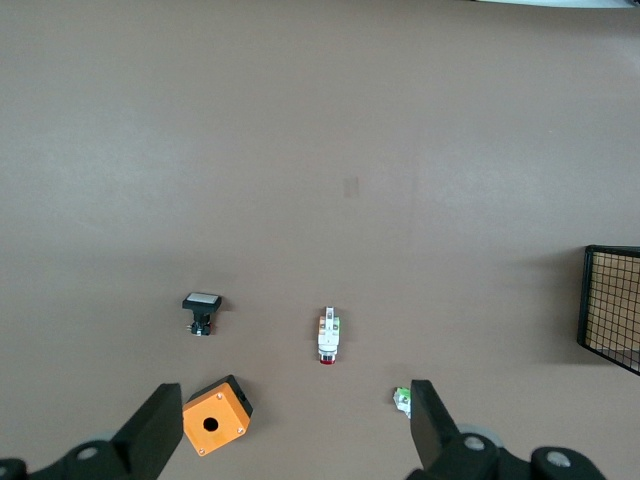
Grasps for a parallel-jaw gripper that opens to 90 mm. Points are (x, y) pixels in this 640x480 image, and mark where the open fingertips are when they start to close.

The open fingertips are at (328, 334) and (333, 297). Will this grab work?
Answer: No

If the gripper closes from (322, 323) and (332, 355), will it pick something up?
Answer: No

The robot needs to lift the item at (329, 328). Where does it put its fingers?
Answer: [[312, 333], [343, 334]]

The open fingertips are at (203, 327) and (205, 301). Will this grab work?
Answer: No

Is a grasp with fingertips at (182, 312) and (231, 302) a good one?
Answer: Yes

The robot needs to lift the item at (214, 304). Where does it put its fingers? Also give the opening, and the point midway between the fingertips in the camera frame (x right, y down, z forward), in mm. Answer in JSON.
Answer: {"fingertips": [[174, 303], [230, 316]], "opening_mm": 88, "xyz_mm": [-185, 100, 591]}

